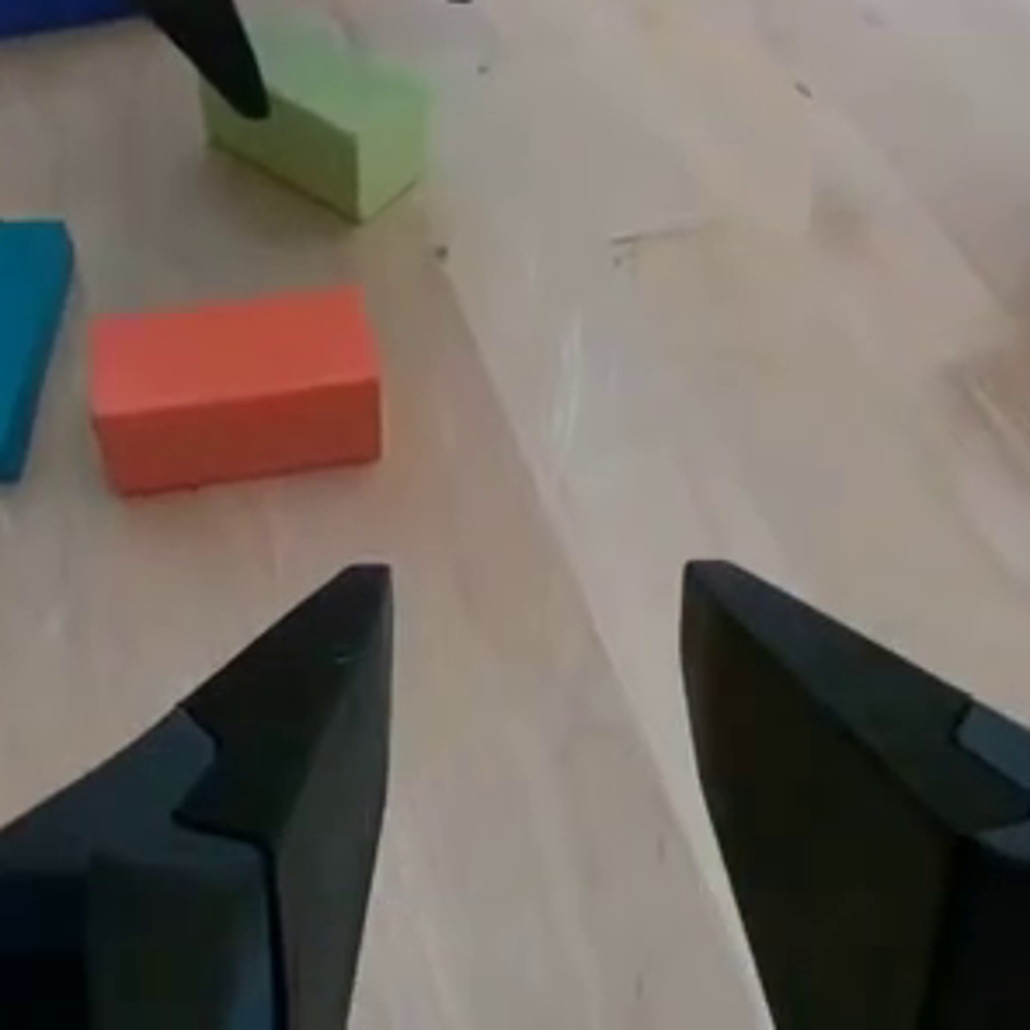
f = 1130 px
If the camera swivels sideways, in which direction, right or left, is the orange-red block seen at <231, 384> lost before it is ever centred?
right
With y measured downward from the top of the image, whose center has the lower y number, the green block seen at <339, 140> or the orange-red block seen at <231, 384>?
the green block
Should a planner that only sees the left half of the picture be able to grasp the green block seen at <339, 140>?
yes
